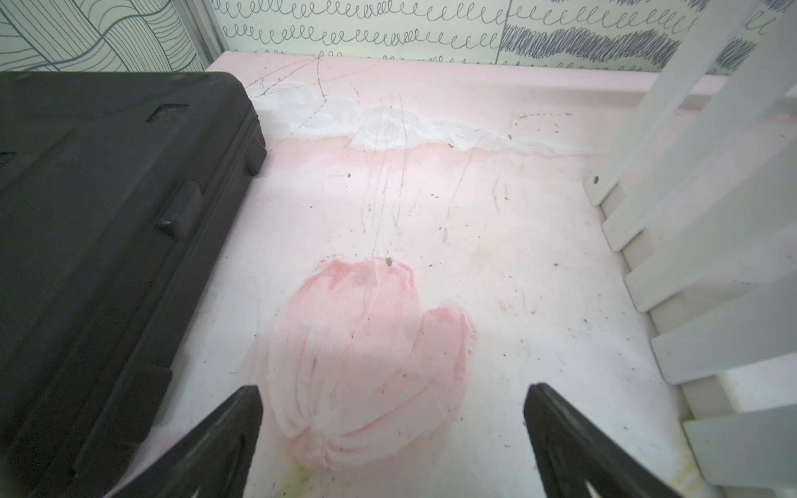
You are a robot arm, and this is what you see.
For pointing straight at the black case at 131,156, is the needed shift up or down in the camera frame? Up.
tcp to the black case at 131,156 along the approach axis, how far 3.4 inches.
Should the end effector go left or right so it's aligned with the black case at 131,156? Left.
